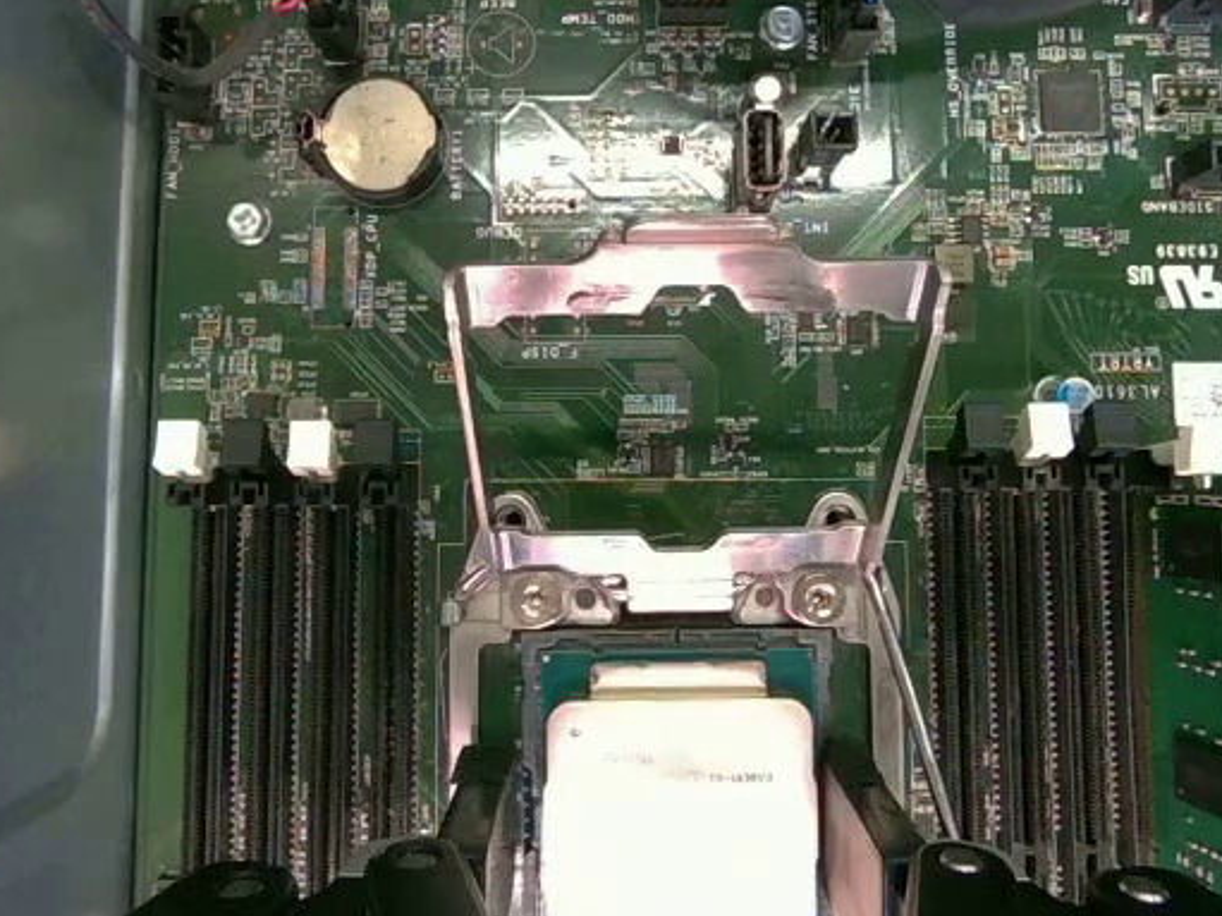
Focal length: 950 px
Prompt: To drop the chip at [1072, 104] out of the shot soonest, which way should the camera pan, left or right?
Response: left

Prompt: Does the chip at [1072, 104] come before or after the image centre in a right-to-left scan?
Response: before

